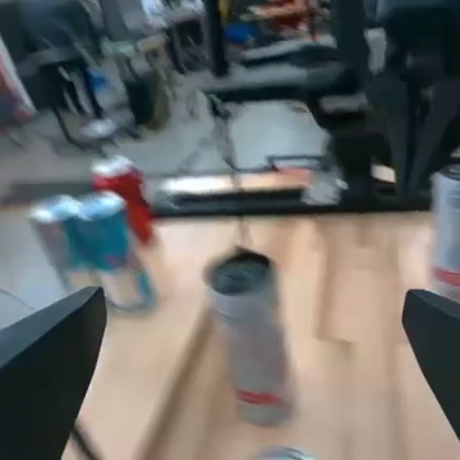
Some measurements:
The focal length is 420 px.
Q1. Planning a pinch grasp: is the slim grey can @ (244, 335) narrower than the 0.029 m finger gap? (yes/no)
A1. No

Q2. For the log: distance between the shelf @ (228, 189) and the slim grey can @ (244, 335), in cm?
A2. Approximately 51.8 cm

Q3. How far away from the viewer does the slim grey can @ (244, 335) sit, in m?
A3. Approximately 0.325 m

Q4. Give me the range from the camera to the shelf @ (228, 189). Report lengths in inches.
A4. Approximately 32.1 in

